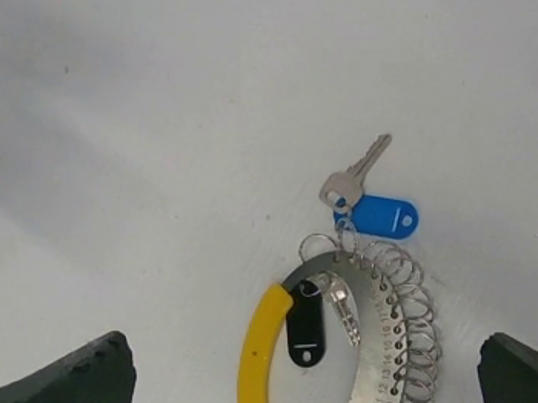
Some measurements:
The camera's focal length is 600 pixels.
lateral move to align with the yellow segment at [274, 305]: 2 cm to the left
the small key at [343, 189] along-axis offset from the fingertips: 17 cm
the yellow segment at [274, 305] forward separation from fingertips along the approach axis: 12 cm
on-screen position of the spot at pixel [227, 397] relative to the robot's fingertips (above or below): below
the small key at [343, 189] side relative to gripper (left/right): right
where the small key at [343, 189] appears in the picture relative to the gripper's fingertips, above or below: above
